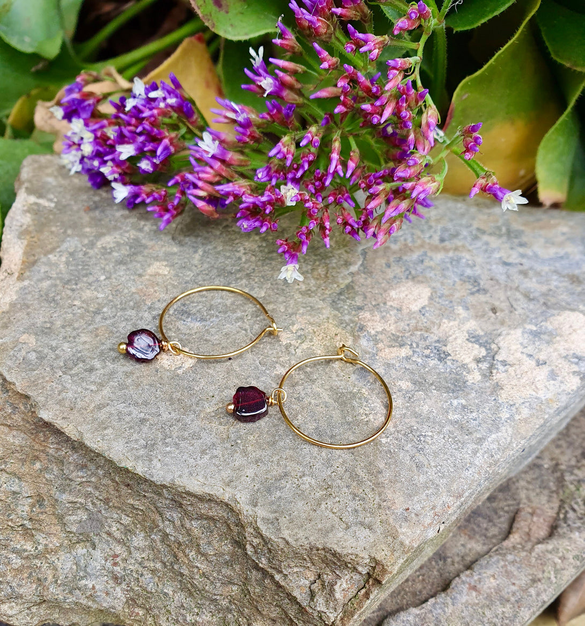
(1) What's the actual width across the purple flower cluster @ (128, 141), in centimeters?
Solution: 3.9 centimeters
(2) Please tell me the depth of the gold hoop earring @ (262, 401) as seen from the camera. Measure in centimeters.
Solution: 19.8 centimeters
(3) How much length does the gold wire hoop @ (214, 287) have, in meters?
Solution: 0.025 meters
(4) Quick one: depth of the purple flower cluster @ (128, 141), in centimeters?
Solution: 22.3 centimeters
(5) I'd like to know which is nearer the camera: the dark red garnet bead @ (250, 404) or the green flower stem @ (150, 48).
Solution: the dark red garnet bead
